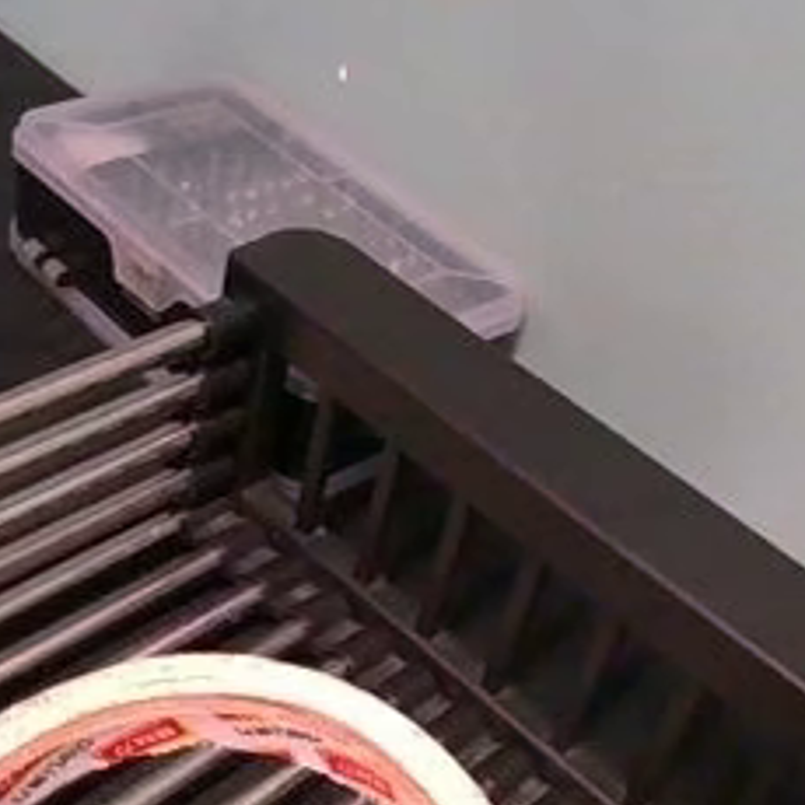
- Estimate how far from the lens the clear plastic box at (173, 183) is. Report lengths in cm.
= 43.2
